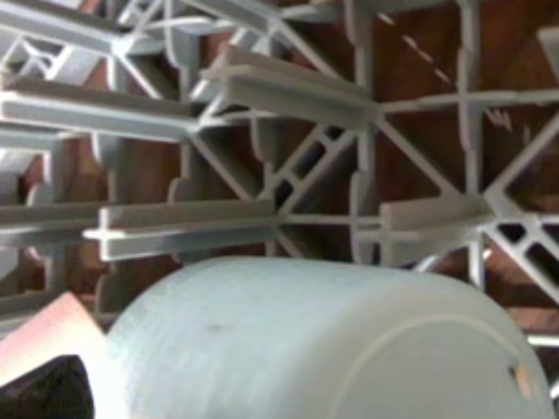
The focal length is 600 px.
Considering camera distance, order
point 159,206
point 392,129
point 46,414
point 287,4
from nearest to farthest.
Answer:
1. point 46,414
2. point 159,206
3. point 392,129
4. point 287,4

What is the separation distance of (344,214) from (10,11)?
0.137 metres

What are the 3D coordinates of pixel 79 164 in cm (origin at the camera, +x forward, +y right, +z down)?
(28.8, -8.8, -2.1)

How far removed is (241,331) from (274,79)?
0.067 metres

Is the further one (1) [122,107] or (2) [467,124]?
(1) [122,107]

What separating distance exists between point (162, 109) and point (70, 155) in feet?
0.258

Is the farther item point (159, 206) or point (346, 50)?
point (346, 50)

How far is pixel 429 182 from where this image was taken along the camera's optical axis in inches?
7.92

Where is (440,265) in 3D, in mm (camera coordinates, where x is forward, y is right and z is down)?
(204, 56, 20)

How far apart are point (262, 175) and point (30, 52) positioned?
126 millimetres

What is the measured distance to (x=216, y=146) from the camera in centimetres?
24.3

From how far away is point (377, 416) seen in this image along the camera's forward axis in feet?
0.284

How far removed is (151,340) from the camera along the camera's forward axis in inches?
5.25

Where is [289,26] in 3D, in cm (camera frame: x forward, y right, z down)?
(22.1, 0.4, -6.8)

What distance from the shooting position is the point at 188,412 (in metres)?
0.107

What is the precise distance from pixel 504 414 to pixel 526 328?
10.9 cm

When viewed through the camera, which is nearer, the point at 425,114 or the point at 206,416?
the point at 206,416

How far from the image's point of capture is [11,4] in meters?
0.223

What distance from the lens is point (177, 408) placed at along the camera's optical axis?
0.111 m

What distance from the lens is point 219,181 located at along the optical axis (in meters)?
0.245

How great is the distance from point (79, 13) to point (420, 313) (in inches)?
8.15

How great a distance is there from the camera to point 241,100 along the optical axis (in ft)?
0.480

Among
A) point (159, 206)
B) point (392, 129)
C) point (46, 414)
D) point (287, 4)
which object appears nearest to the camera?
point (46, 414)
